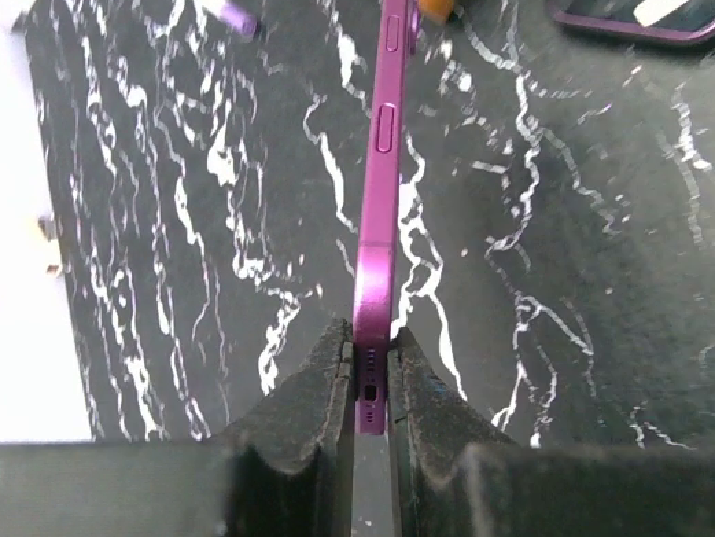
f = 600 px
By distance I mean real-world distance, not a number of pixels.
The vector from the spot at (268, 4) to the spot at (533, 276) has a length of 10.0 in.
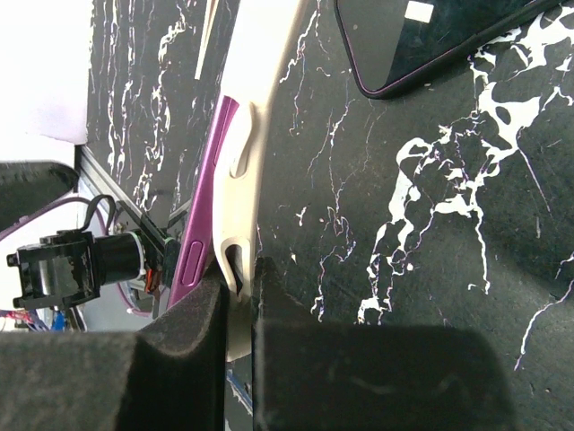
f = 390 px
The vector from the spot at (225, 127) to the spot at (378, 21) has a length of 6.8 in.
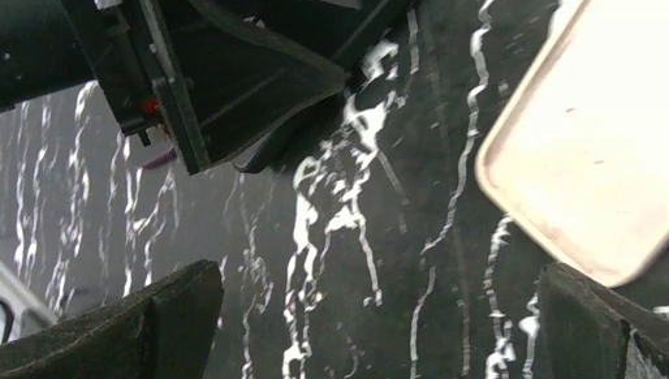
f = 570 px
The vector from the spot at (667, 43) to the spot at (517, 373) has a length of 5.2 in.
